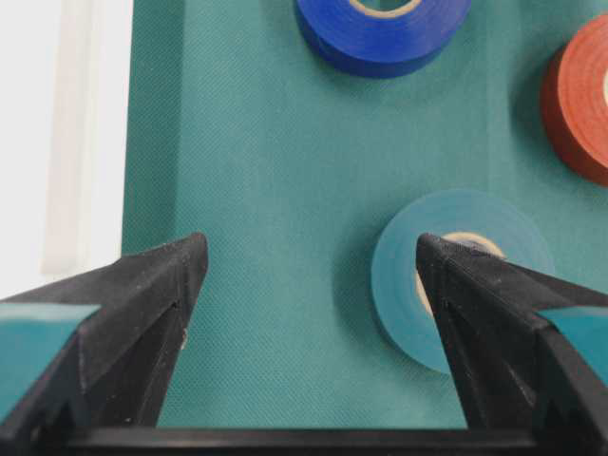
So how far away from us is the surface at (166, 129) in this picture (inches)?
9.9 inches

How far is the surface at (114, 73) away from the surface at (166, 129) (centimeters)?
5.5 centimeters

